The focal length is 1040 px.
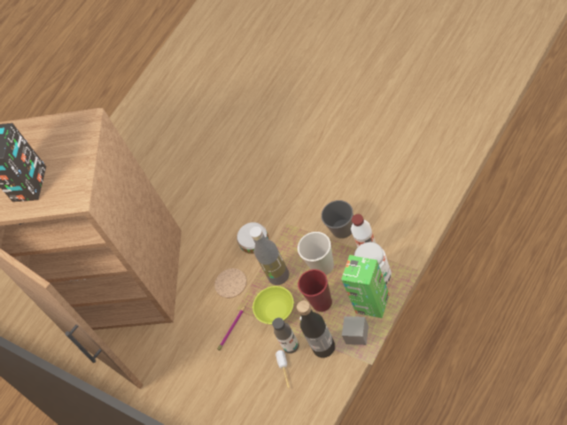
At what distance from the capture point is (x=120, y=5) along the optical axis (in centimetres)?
479.4

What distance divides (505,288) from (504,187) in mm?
411

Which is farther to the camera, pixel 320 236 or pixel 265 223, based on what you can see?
pixel 265 223

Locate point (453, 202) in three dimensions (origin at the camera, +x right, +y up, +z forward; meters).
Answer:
(0.450, 0.027, 2.773)

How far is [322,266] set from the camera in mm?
2695

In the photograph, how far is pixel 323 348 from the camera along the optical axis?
8.473 ft

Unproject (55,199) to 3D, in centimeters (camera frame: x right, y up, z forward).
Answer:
(-51.6, 2.9, 236.2)

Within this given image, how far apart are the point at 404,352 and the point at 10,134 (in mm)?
1750

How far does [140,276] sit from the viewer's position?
2588mm

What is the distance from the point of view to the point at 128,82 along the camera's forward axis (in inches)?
178.18

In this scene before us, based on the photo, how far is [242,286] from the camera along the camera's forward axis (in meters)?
2.79

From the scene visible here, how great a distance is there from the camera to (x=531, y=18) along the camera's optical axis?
3.03 metres

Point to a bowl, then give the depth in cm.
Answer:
(273, 304), 274.0 cm

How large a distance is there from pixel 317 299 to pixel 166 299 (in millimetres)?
417

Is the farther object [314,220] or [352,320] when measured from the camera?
[314,220]

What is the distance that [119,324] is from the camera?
9.221 feet

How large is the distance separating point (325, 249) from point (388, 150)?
0.37 m

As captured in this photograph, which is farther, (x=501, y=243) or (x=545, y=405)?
(x=501, y=243)
